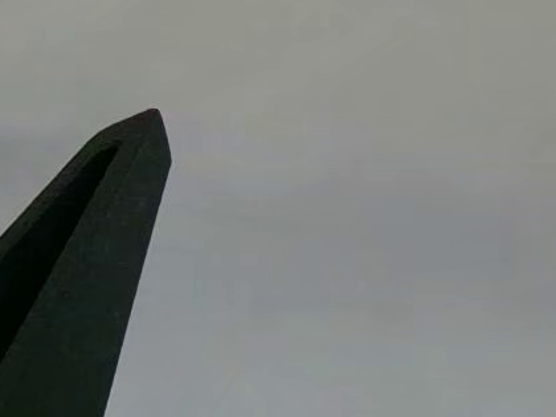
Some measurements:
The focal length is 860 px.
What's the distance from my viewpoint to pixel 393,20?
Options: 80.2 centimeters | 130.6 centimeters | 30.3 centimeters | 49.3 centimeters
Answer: 49.3 centimeters
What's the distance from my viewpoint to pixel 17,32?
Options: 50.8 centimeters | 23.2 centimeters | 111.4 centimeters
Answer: 50.8 centimeters
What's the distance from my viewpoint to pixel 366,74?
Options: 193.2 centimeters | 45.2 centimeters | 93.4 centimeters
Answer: 45.2 centimeters
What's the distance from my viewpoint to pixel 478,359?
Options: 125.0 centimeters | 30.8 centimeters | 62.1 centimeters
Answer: 30.8 centimeters
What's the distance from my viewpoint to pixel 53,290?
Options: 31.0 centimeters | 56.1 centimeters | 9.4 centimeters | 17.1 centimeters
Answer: 9.4 centimeters
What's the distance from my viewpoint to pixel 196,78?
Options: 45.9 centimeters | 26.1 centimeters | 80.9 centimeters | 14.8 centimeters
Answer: 45.9 centimeters
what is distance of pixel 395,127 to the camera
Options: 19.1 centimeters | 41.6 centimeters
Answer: 41.6 centimeters
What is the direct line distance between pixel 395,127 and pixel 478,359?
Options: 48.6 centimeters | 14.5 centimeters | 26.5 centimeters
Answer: 14.5 centimeters
